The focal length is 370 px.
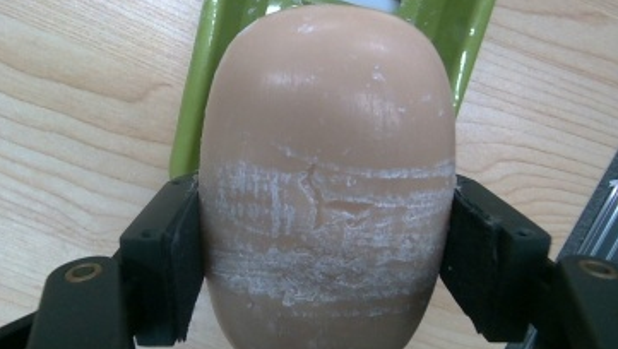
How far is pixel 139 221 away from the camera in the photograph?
70 mm

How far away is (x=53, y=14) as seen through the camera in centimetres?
14.8

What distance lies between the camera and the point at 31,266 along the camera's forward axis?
0.167m

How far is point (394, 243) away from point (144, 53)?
0.427 ft

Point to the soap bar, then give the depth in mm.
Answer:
(327, 195), 69 mm

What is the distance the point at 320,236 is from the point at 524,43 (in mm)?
146

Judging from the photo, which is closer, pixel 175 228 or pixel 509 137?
pixel 175 228

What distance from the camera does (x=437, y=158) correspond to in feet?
0.244

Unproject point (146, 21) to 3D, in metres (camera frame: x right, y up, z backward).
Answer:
(-0.066, 0.062, -0.149)

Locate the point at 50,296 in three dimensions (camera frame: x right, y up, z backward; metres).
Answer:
(-0.042, -0.020, -0.057)

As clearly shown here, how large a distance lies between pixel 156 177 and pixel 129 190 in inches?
0.57

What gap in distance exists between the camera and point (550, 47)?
165mm

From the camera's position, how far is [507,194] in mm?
174

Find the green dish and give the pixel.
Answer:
(218, 57)

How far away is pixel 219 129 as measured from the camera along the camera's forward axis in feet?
0.239

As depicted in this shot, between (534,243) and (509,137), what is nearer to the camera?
(534,243)

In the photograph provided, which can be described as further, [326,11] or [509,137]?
[509,137]

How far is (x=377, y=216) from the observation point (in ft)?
0.235

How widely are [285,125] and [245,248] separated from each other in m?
0.027
